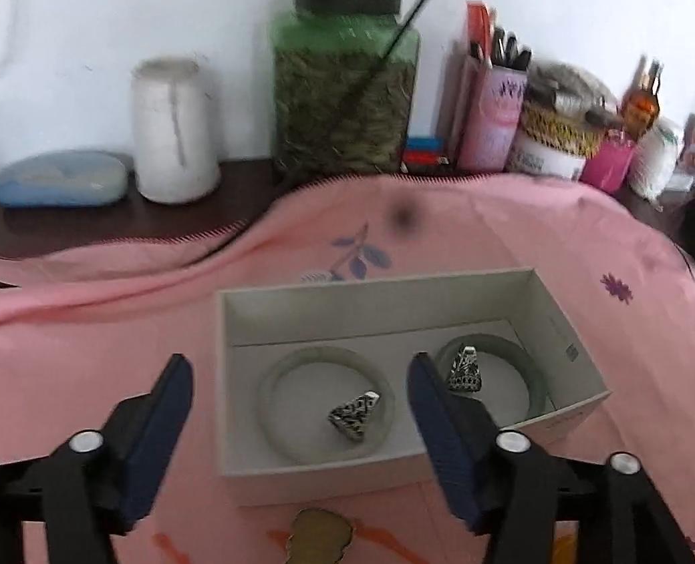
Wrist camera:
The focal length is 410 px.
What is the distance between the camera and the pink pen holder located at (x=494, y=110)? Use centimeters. About 34.9 centimeters.
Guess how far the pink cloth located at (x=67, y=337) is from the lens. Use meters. About 0.204 meters.
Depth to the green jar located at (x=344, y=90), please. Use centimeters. About 28.2 centimeters.
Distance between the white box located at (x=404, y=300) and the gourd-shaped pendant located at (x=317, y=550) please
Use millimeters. About 136 millimeters.
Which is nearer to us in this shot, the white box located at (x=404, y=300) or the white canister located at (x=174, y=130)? The white box.
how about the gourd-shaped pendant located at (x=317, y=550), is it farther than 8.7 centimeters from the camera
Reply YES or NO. YES.
